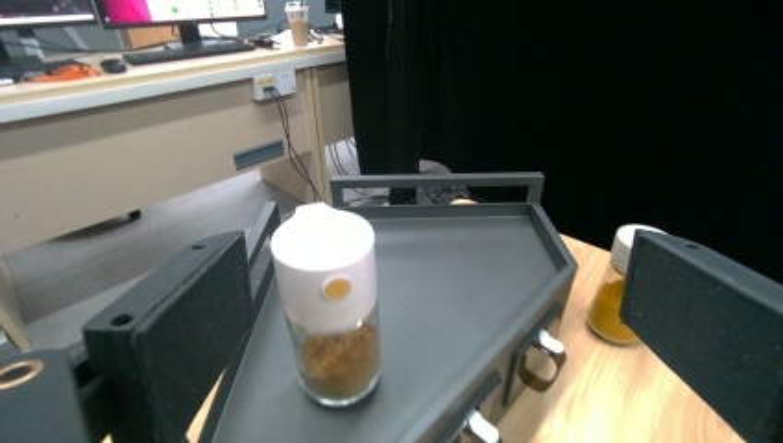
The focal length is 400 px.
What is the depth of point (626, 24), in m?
0.805
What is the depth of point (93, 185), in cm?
123.1
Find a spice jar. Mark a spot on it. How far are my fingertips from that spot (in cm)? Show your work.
Where the fingertips would meet: at (425, 248), depth ≈ 11.4 cm
Spice jar: at (322, 244), depth ≈ 23.2 cm
Forward = object depth − fingertip depth = 23.2 − 11.4 = 11.8 cm
Right of the fingertips ≈ -5.0 cm
Down from the fingertips ≈ 0.5 cm
Total distance = √(forward² + right² + down²) = √(11.8² + (-5.0)² + 0.5²) = 12.8 cm
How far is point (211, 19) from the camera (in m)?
1.560
